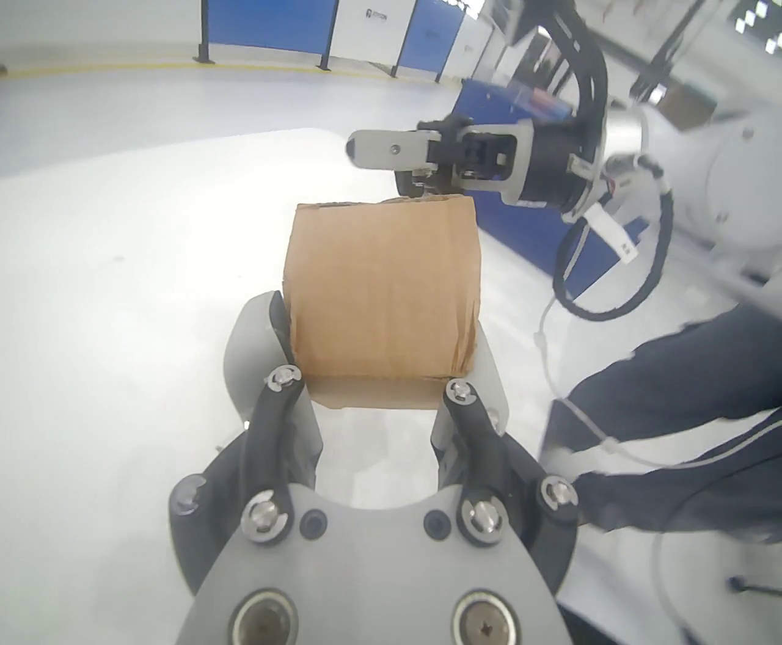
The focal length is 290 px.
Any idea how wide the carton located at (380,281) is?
Somewhere near 7.8 cm.

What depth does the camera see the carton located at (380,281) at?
It's 11.6 cm away.

